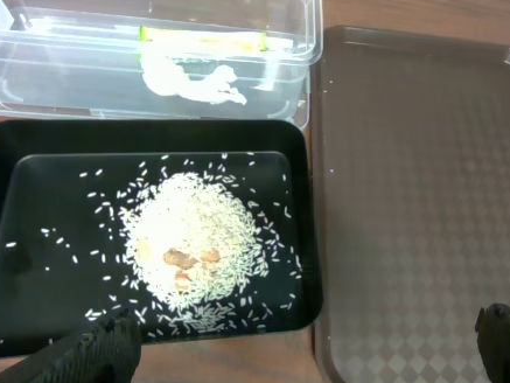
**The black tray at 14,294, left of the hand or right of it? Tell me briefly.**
Going by the photo, left.

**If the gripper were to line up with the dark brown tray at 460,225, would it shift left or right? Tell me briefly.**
Looks like right.

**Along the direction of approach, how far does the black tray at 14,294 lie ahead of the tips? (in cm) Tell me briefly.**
About 15.4 cm.

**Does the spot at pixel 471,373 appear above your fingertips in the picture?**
No.

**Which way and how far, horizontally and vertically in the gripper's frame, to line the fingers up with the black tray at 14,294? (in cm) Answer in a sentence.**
Move the gripper 22.5 cm left and 12.7 cm down.

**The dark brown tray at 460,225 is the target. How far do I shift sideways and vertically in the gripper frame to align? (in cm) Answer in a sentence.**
It's 15.3 cm right and 12.3 cm down.

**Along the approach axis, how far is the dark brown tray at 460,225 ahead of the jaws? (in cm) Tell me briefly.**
Estimated 25.2 cm.

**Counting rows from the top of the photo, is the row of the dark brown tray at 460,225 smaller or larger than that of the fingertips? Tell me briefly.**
The row number is smaller for the dark brown tray at 460,225.

